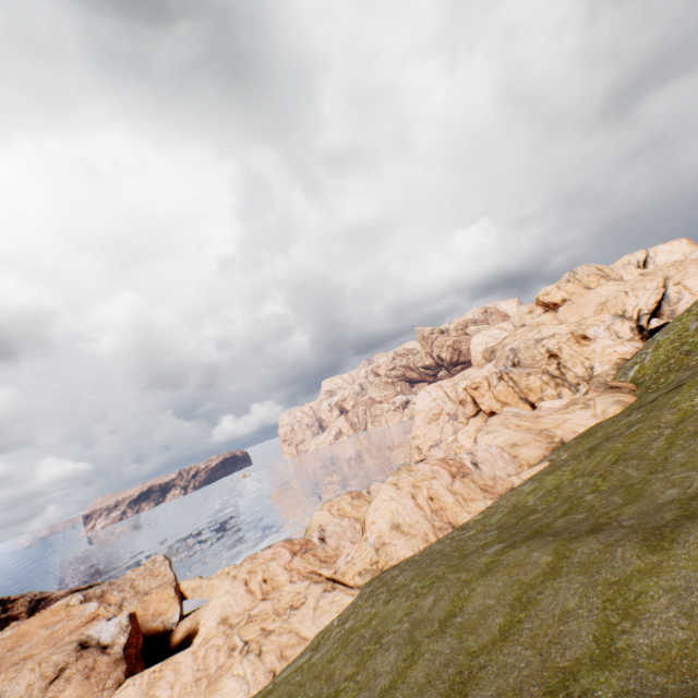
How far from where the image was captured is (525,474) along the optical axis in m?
31.3

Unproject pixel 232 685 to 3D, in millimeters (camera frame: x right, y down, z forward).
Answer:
(-6126, 17745, 18406)

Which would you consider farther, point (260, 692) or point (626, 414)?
point (626, 414)

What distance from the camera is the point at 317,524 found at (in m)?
51.8

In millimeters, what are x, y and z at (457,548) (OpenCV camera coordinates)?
(6272, 11504, 20172)

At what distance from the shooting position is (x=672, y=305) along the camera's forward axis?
54.3 metres

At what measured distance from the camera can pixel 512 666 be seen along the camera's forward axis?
8.56 m

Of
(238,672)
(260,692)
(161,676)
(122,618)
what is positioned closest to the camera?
(260,692)

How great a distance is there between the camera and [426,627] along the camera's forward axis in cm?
1284

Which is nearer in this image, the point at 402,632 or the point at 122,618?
the point at 402,632

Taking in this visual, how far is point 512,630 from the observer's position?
32.3 ft

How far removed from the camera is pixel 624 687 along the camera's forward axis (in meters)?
6.48

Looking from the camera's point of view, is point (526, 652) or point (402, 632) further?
point (402, 632)

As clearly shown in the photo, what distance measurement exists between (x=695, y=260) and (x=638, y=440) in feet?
181

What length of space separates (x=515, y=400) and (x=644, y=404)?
113 feet

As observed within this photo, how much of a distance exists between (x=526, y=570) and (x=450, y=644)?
3.59 meters

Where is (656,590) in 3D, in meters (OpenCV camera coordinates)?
(7.24, 5.70, 8.23)

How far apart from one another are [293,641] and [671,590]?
19503 millimetres

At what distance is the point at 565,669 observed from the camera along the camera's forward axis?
7578mm

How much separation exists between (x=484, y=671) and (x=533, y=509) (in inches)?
555

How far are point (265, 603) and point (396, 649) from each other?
13.8 metres

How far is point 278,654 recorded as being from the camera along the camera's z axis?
19.3m

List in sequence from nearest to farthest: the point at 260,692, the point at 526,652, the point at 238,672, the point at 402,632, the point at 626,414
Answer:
the point at 526,652, the point at 402,632, the point at 260,692, the point at 238,672, the point at 626,414
